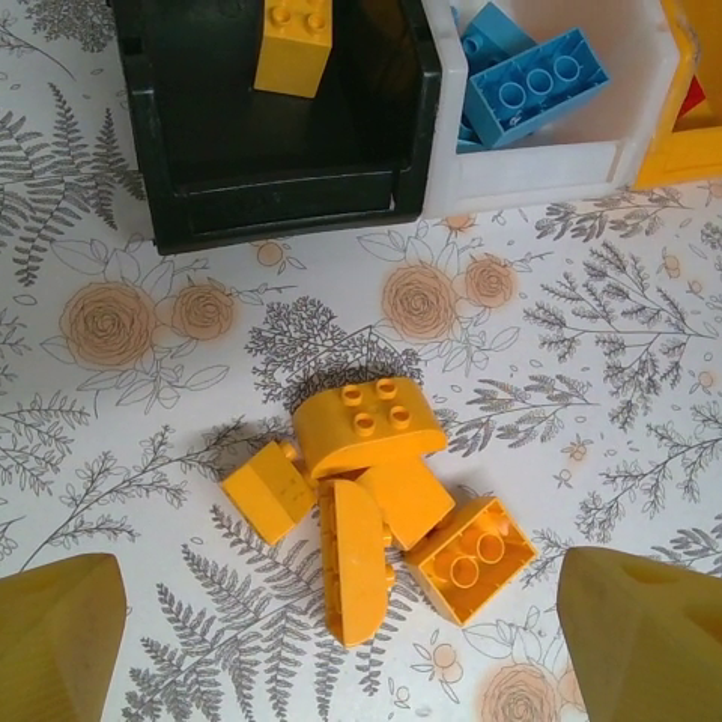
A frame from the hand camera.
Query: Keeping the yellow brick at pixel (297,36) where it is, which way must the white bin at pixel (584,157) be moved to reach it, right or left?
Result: left
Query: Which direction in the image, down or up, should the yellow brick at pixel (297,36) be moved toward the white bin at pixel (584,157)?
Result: down
